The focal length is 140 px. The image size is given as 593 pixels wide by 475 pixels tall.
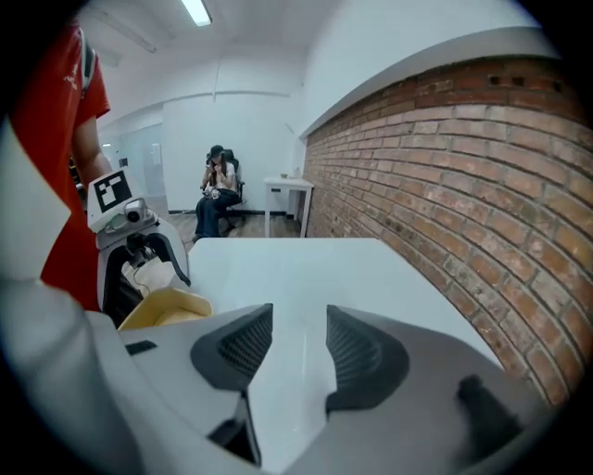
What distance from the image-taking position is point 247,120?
1.816m

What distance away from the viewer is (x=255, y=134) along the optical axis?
195.7 centimetres

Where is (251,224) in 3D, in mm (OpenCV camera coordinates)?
(-773, -215, 2217)

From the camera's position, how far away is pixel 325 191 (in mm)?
1326

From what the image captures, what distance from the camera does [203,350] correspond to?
0.147 ft

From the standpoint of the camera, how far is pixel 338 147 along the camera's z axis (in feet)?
3.419

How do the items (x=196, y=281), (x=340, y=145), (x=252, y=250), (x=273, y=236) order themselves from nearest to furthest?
(x=196, y=281) → (x=252, y=250) → (x=340, y=145) → (x=273, y=236)

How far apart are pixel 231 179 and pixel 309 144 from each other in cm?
127.9

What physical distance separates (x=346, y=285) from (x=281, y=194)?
2.459m

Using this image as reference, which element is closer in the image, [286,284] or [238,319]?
[238,319]

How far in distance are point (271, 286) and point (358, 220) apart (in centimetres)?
72.7

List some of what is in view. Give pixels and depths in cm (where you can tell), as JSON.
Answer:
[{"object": "small white table", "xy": [286, 186], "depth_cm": 163.9}, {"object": "tray", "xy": [162, 309]}, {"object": "seated person", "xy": [221, 182], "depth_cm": 173.8}, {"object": "brick wall", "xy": [444, 186]}]

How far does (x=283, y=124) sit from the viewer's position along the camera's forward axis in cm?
194.5

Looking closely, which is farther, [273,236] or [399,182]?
[273,236]

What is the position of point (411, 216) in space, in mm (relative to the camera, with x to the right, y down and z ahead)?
(439, -84, 456)

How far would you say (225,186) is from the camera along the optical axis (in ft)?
5.826

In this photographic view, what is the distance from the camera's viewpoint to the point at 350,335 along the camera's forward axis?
0.080 meters

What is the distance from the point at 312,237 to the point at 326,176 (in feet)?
2.380
